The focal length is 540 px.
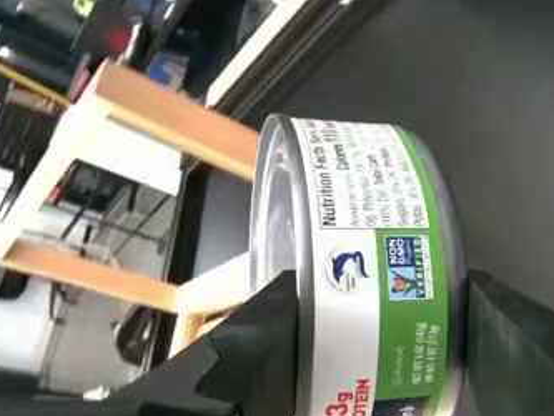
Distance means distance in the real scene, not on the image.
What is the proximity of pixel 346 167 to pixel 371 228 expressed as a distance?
14 mm

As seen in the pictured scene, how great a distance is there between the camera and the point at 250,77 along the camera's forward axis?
21.54 inches

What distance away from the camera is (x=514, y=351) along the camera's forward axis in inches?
2.88

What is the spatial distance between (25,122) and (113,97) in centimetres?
207.4

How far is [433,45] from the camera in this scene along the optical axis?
32.0 cm

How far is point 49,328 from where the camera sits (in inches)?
169.09

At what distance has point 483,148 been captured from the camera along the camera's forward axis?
0.833ft

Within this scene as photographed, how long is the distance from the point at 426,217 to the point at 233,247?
0.374 meters

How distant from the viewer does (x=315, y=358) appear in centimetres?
9.0

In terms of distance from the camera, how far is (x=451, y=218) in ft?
0.326

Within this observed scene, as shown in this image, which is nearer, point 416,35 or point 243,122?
point 416,35

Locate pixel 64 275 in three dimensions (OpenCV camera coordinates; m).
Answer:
(-0.156, 0.050, 0.421)

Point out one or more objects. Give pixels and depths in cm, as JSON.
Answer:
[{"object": "green tin", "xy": [361, 275], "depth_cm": 9.2}]

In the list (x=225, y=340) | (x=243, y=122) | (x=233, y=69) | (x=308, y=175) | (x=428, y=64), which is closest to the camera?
(x=225, y=340)

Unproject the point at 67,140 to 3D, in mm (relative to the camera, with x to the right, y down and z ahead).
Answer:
(-93, -31, 254)

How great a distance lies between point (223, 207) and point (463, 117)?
286mm

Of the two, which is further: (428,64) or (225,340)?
(428,64)

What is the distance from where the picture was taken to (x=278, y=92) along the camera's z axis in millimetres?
500
